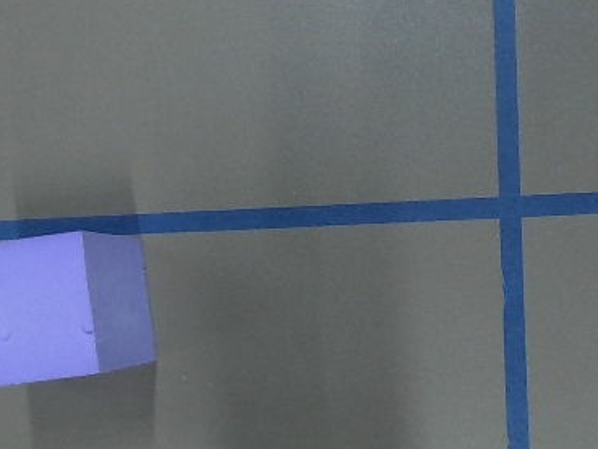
foreground pick, the spot at [33, 91] vs the spot at [572, 339]: The spot at [572, 339]
the spot at [409, 73] range from camera: 0.360 m
depth of the spot at [99, 415]: 0.377 m
distance the spot at [349, 208] to the spot at [46, 446]: 0.193 m
the spot at [99, 415] / the spot at [33, 91] distance: 0.167 m
more distant of the spot at [91, 240] / the spot at [46, 446]: The spot at [46, 446]
measured distance the spot at [91, 240] to the spot at [572, 339]: 0.220 m
